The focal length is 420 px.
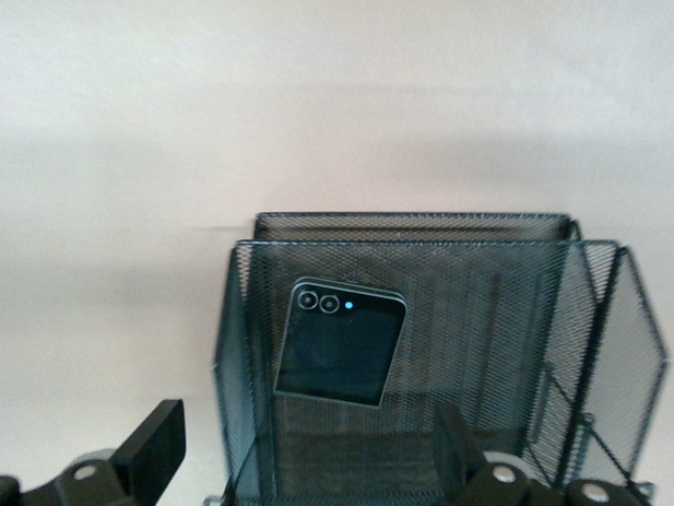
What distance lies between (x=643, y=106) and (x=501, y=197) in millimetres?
116

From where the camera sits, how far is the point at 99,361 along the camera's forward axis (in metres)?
0.362

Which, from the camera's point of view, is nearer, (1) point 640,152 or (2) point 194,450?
(1) point 640,152

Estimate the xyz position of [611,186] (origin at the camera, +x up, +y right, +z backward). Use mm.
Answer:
(51, 210, -320)

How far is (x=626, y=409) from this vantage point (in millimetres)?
252

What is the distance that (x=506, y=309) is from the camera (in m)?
0.348

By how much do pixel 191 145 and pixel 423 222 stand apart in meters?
0.180

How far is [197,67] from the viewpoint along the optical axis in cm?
28.7

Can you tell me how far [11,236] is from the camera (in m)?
0.324

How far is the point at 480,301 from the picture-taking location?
0.345m

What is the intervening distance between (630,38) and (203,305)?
14.49 inches

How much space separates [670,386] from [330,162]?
14.75 inches

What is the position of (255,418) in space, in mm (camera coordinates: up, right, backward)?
(-124, -61, -315)

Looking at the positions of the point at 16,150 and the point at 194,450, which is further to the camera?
the point at 194,450

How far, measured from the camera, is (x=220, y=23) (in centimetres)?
27.9

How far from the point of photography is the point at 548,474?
348mm

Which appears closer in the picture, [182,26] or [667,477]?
[182,26]
